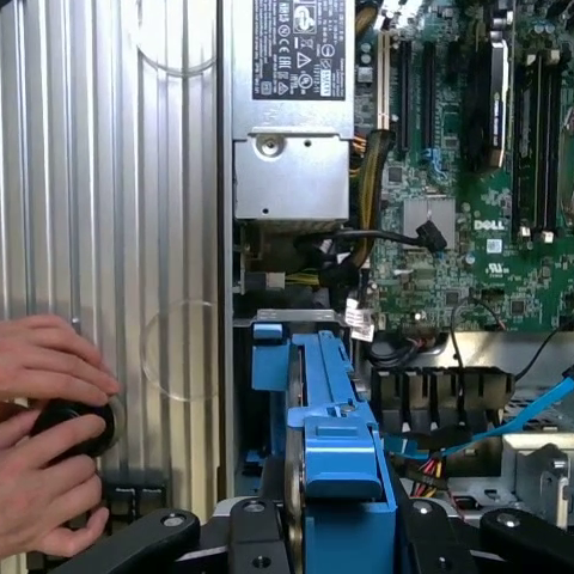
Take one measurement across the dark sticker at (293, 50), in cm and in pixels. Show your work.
True size ≈ 4.9 cm
Edges: (254, 50), (344, 50)
Size in the image = 344 − 254 = 90 px
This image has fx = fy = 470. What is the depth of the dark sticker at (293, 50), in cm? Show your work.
Depth = focal length × true size / size in the image = 470 × 4.9 / 90 = 25.6 cm
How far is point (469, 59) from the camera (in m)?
0.394
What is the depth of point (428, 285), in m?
0.411
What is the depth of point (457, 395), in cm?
34.1
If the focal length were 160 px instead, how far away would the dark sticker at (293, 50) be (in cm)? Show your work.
Depth = focal length × true size / size in the image = 160 × 4.9 / 90 = 8.7 cm
